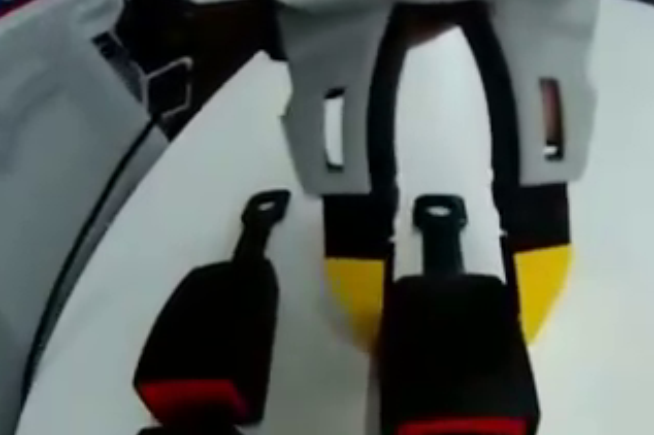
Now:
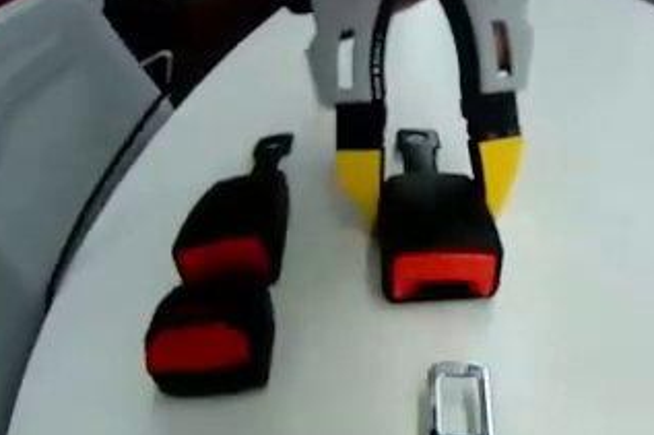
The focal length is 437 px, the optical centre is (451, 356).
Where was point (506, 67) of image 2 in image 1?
[556, 143]
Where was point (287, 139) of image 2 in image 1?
[283, 197]
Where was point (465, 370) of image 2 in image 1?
out of view
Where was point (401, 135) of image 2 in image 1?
[420, 206]
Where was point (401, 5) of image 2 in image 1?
[416, 38]
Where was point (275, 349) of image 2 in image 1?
out of view
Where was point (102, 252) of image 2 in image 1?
[76, 337]
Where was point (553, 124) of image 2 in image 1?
[597, 183]
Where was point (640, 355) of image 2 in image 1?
out of view
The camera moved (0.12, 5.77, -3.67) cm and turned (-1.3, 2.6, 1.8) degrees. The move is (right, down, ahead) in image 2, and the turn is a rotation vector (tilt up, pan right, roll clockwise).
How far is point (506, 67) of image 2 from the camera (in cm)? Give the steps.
Same point in image 1: (556, 143)
Lens distortion: too large to triangulate
Depth by eye ≈ 15.8 cm
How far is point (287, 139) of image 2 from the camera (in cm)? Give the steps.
Same point in image 1: (283, 197)
Lens distortion: too large to triangulate
Depth by eye ≈ 26.0 cm
